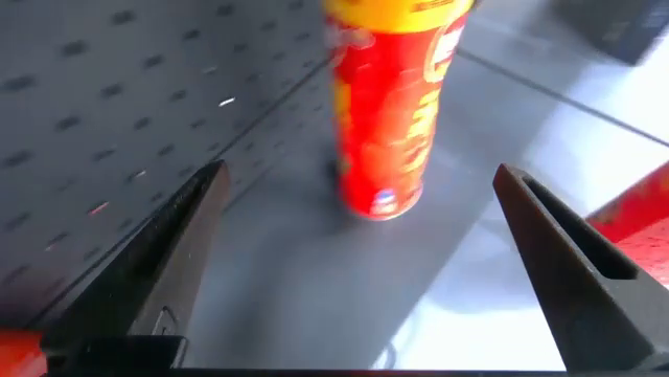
Prompt: The surface at [394, 68] is how far from the camera (meters)?
Response: Roughly 0.159 meters from the viewpoint.

Prompt: Checking: how far is the surface at [387, 344] from my camera right now (meters)?
Response: Its depth is about 0.230 meters.

Prompt: Which one's nearer, the surface at [89, 269] or the surface at [451, 96]?
Response: The surface at [89, 269] is nearer.

Prompt: what depth is the shelf at pixel [471, 273] at
In meters, please.
Response: The shelf at pixel [471, 273] sits about 0.247 meters away.

Prompt: What depth would a depth sensor at the camera report for the surface at [629, 65] (meters)?
Response: 0.338 meters from the camera.

Prompt: Work out how far the surface at [38, 217] is from the camera's viewpoint. In meters, please.
Response: It's 0.185 meters away.

Prompt: How far is the surface at [167, 44] from me, looking through this camera (meters)?
Response: It's roughly 0.187 meters from the lens.

